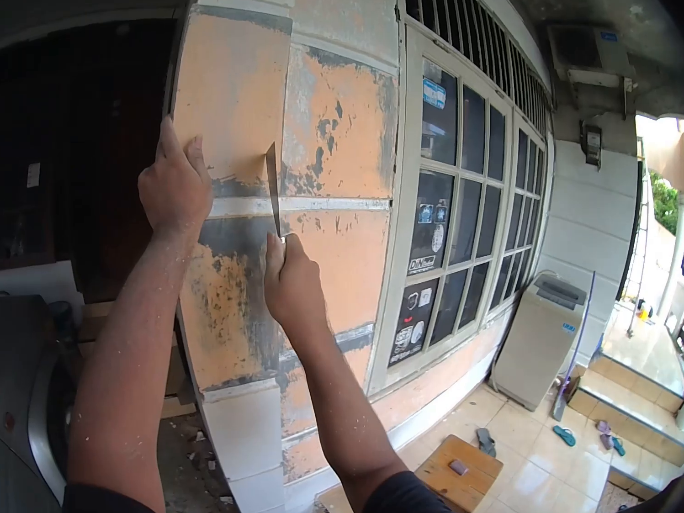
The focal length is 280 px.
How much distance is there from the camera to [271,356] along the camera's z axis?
0.470m

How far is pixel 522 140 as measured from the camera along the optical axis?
117.1 centimetres

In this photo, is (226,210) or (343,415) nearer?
(343,415)

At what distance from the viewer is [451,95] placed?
2.461 feet

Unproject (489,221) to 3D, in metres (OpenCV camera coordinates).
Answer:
(0.653, -0.151, 1.103)

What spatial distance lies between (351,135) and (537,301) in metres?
1.672

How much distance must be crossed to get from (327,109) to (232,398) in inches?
22.58

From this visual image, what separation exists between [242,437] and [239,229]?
17.89 inches

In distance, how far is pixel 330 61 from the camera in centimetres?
45.1

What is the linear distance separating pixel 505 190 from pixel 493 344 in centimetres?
113.4

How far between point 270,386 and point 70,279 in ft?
7.286

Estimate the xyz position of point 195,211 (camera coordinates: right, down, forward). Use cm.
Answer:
(-17.0, -5.3, 29.2)

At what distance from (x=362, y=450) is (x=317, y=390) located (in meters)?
0.111

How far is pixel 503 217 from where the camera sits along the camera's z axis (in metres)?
1.159

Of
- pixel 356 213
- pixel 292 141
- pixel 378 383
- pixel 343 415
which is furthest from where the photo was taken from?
pixel 378 383

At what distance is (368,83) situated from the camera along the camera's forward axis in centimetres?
51.7

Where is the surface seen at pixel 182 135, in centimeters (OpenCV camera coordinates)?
(-20.0, -15.6, 29.2)

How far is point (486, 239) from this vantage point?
1.115m

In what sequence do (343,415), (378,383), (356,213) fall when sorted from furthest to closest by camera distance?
(378,383), (356,213), (343,415)

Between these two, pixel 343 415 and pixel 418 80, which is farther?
pixel 418 80

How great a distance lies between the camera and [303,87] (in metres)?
0.436

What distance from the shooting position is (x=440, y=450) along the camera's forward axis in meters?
0.833

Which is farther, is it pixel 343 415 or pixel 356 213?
pixel 356 213
